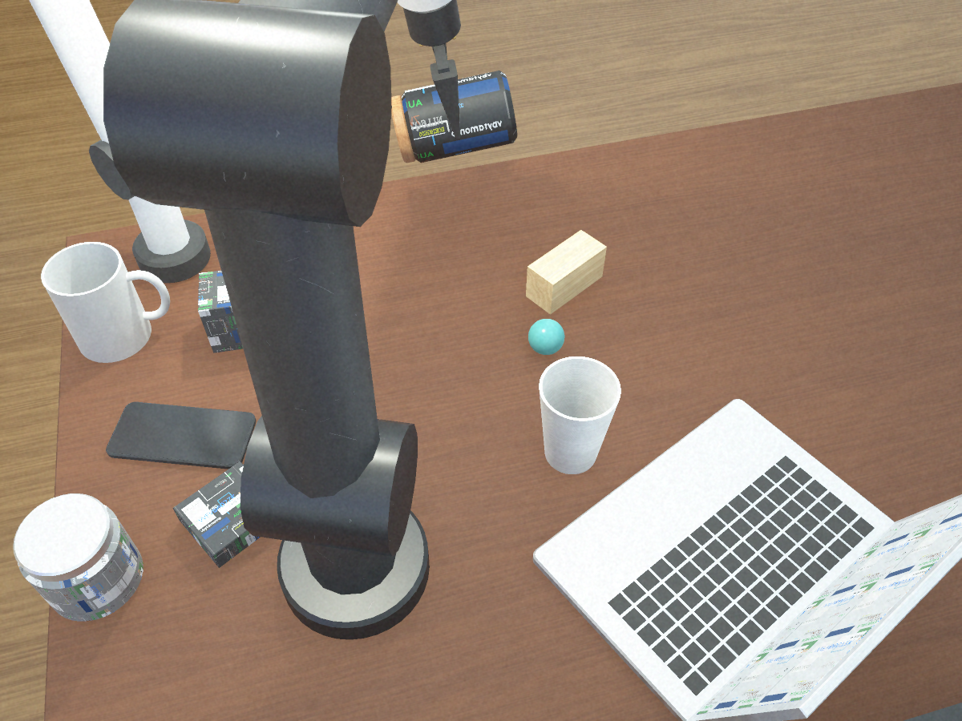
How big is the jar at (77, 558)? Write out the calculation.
Real size ≈ 12.0 cm
Endpoints: (41, 504), (113, 611)
Size in pixels = √((113 − 41)² + (611 − 504)²) = 129 px
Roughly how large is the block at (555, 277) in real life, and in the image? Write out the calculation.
Real size ≈ 11.3 cm
Endpoints: (528, 298), (602, 244)
Size in pixels = √((602 − 528)² + (298 − 244)²) = 92 px
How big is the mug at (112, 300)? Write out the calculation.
Real size ≈ 13.7 cm
Endpoints: (80, 243), (139, 349)
Size in pixels = √((139 − 80)² + (349 − 243)²) = 121 px
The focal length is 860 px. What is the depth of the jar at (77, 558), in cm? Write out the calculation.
Depth = focal length × real size ÷ size in pixels = 860 × 12.0 ÷ 129 = 80.0 cm
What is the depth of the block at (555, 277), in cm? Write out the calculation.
Depth = focal length × real size ÷ size in pixels = 860 × 11.3 ÷ 92 = 105.6 cm
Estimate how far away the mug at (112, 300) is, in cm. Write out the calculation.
Depth = focal length × real size ÷ size in pixels = 860 × 13.7 ÷ 121 = 97.4 cm
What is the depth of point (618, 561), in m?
0.842
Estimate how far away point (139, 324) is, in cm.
101.5
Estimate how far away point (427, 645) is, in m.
0.801
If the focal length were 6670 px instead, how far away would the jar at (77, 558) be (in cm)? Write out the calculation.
Depth = focal length × real size ÷ size in pixels = 6670 × 12.0 ÷ 129 = 620.5 cm
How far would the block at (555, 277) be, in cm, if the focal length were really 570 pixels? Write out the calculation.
Depth = focal length × real size ÷ size in pixels = 570 × 11.3 ÷ 92 = 70.0 cm
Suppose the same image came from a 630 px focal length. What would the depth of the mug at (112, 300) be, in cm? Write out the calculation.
Depth = focal length × real size ÷ size in pixels = 630 × 13.7 ÷ 121 = 71.3 cm
